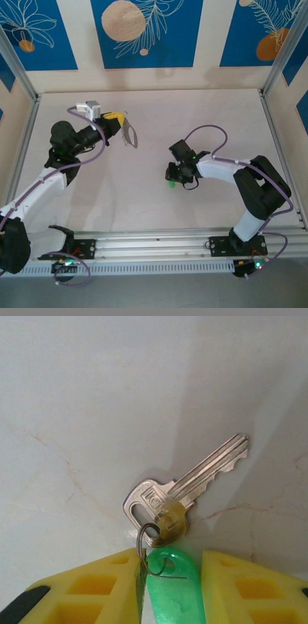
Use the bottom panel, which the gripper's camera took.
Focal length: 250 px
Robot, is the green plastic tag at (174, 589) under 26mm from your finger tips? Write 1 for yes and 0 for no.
1
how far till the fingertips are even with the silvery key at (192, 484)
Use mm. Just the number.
7
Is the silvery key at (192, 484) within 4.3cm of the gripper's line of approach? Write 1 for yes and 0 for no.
1
